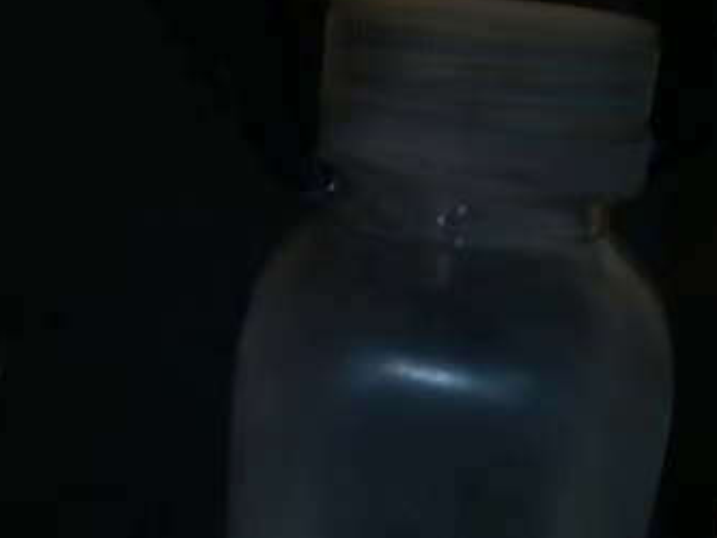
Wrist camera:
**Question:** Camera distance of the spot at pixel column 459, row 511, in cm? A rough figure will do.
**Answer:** Looks like 10 cm.

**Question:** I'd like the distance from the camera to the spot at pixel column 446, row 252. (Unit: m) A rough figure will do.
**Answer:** Close to 0.09 m.

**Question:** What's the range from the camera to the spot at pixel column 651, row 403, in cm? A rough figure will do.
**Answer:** It's about 10 cm away.

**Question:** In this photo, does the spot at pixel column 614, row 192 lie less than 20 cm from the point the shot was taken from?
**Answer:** Yes.

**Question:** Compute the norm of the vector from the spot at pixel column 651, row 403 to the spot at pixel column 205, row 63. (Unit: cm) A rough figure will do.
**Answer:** It comes to 6 cm.

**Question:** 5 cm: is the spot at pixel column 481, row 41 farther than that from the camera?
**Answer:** Yes.

